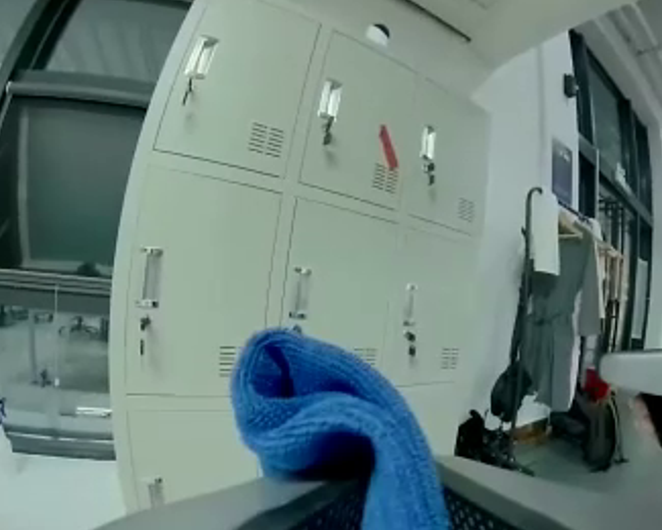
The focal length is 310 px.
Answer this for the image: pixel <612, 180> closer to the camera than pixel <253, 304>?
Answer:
No
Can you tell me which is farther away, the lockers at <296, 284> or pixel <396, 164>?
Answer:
Pixel <396, 164>
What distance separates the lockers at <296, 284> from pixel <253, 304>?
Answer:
Around 3.7 in
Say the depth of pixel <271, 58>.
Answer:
Around 24.4 in
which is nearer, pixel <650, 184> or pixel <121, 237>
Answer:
Pixel <121, 237>
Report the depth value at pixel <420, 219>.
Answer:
Around 30.2 in
